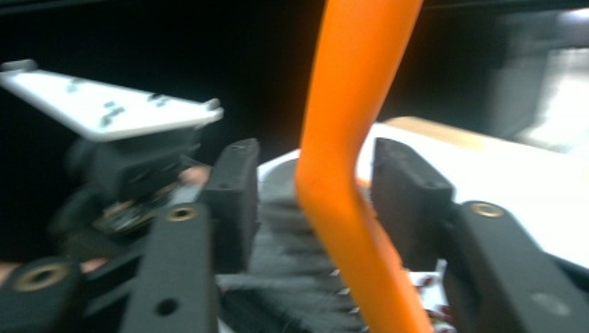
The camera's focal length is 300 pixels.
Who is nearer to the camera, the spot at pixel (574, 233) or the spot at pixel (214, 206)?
spot at pixel (214, 206)
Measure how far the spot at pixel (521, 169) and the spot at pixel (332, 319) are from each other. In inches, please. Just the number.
13.3
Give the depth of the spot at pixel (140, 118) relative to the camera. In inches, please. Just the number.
5.7
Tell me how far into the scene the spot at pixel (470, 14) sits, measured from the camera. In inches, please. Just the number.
43.1
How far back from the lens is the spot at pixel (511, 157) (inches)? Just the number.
17.9
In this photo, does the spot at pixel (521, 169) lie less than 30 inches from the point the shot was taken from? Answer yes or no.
yes
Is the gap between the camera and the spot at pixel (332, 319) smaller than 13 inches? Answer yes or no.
yes
